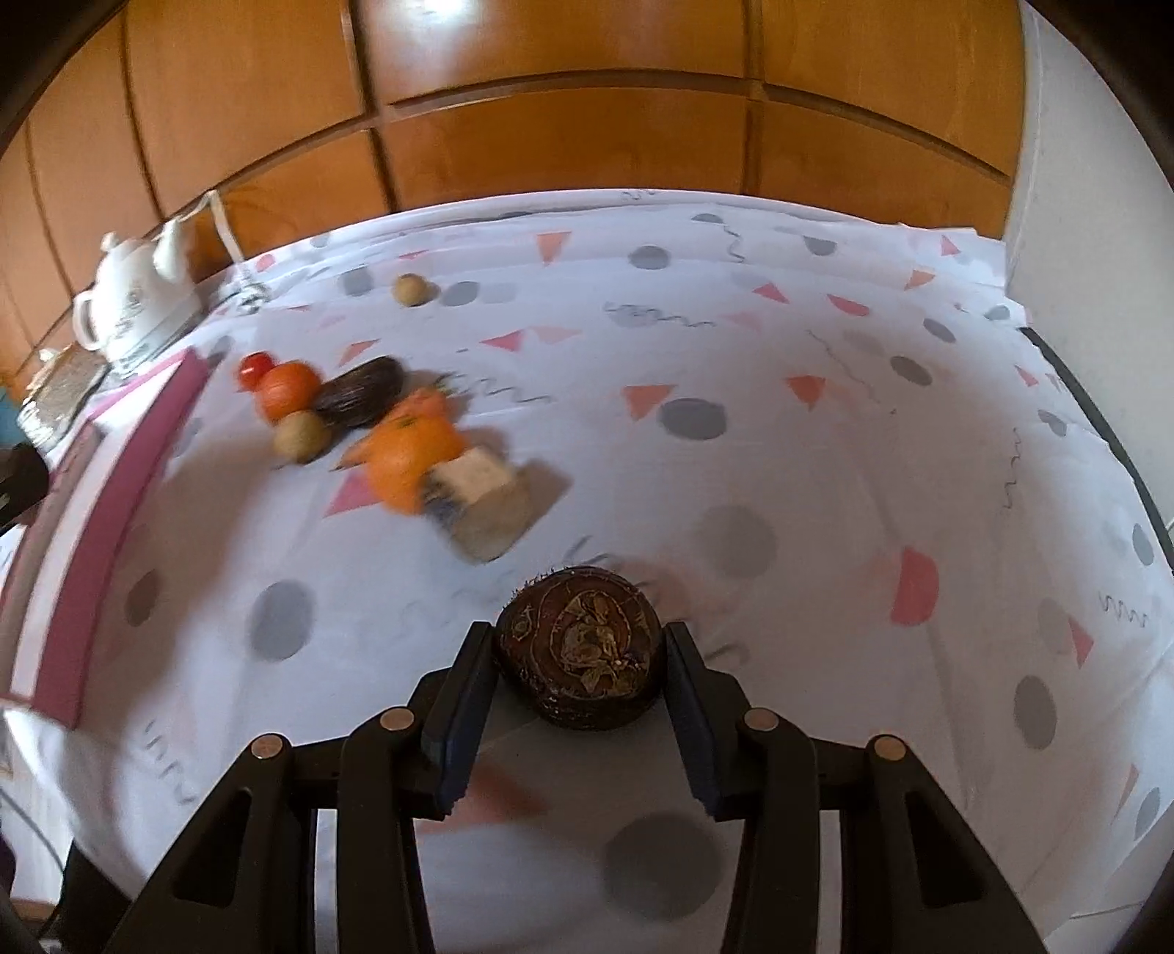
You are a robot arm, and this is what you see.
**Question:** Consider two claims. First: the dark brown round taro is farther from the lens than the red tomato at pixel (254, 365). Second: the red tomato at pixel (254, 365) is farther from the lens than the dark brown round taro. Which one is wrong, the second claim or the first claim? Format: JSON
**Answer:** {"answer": "the first claim"}

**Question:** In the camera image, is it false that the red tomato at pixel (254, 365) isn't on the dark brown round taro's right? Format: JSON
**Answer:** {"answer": "no"}

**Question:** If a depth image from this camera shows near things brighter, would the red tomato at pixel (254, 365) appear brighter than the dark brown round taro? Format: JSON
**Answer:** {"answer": "no"}

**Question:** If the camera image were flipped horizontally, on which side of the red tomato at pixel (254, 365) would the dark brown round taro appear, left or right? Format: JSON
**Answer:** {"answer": "left"}

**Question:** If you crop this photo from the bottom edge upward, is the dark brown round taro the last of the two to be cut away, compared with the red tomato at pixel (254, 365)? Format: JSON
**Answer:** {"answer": "no"}

